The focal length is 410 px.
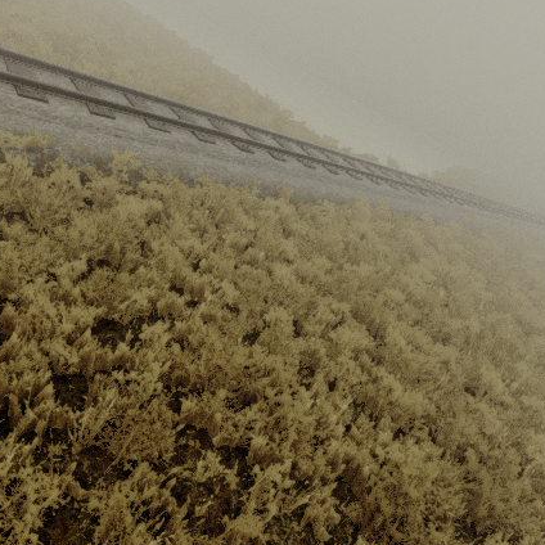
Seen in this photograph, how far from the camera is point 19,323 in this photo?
440 cm

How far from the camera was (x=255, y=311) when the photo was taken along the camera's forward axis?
20.6ft

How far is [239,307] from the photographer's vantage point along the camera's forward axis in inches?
242

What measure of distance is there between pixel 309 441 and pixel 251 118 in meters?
14.3

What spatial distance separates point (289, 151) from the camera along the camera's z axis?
40.1ft

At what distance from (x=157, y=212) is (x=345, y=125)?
3179cm

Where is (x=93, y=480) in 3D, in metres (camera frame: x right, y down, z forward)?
(-1.46, 1.69, 3.78)

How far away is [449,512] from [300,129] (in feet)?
54.4

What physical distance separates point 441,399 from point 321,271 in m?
2.74

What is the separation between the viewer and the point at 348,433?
512 cm

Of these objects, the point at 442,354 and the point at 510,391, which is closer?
the point at 442,354

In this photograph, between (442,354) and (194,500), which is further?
(442,354)

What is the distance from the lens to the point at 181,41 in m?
26.2

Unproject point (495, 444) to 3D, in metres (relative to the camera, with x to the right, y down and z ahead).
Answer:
(3.23, 2.44, 5.94)

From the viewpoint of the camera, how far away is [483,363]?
7089 mm

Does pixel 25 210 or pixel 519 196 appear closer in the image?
pixel 25 210

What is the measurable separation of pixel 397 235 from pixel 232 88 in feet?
40.6

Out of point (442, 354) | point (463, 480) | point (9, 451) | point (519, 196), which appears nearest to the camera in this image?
point (9, 451)

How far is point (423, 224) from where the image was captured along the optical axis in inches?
529

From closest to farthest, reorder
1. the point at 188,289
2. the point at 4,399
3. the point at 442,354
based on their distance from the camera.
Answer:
the point at 4,399 < the point at 188,289 < the point at 442,354

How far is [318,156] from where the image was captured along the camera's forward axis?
1418cm
